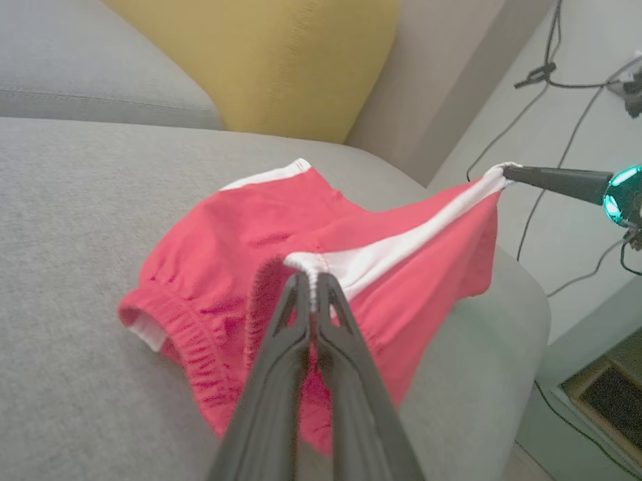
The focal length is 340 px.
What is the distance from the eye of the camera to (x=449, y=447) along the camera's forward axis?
245 mm

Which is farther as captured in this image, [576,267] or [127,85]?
[576,267]

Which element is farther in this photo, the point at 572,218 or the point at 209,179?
the point at 572,218

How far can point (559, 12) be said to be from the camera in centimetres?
76.7

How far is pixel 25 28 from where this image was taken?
468 millimetres

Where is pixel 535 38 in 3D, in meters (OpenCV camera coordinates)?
(0.518, -0.487, 0.803)

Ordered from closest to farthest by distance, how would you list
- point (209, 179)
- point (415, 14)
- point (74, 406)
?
point (74, 406) → point (209, 179) → point (415, 14)

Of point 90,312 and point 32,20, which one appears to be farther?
point 32,20

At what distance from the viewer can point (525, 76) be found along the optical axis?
2.764 ft

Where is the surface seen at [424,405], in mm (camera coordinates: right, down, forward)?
(75, 120, 252)

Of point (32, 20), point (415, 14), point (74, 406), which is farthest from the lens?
point (415, 14)

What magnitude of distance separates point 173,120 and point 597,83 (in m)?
0.920

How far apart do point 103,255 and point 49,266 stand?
0.029m

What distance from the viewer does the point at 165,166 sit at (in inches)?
12.30

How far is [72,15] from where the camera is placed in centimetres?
59.5

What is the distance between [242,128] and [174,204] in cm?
43.6

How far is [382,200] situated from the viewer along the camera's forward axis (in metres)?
0.491

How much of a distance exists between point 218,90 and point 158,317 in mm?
634

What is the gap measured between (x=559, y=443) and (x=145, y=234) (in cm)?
91.6

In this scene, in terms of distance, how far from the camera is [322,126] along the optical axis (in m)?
0.744

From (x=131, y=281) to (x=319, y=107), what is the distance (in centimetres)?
58.9

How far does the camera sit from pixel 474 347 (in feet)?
1.115

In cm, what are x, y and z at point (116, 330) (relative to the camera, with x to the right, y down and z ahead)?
(-10.8, 4.8, 17.6)
